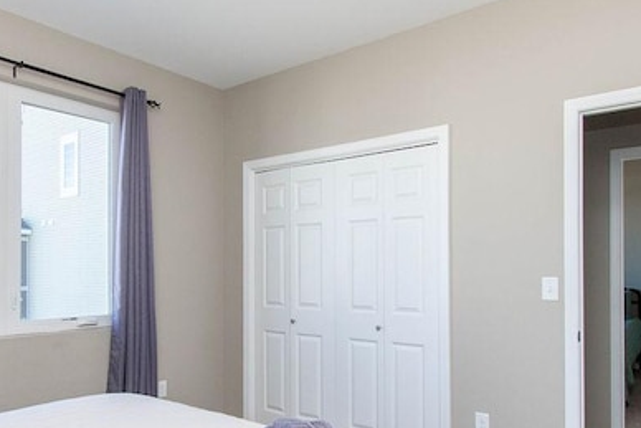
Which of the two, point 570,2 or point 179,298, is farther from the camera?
point 179,298

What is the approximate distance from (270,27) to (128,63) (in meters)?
1.02

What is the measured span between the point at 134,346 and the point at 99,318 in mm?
286

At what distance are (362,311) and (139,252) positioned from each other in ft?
4.92

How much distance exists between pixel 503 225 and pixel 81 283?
250cm

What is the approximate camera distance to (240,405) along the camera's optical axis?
394 centimetres

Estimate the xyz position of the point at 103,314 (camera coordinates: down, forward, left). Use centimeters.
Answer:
(65, 327, 140)

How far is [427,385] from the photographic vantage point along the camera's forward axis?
3.22 m

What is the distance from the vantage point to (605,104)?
2819 mm

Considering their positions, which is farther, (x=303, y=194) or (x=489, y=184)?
(x=303, y=194)

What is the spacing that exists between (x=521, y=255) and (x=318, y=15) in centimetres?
172

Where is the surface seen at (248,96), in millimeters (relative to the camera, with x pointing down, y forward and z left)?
(-884, 4156, 563)

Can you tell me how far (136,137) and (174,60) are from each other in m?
0.63

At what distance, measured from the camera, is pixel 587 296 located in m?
4.30

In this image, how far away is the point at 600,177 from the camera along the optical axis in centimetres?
442

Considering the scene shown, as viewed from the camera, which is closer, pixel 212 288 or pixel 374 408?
pixel 374 408

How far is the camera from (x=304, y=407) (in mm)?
3706

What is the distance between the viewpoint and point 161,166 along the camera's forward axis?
3.71 meters

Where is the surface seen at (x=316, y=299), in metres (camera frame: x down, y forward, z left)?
(0.60, 3.72, 0.04)

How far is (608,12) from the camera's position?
2.87 m

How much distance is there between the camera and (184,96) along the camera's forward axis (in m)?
3.97
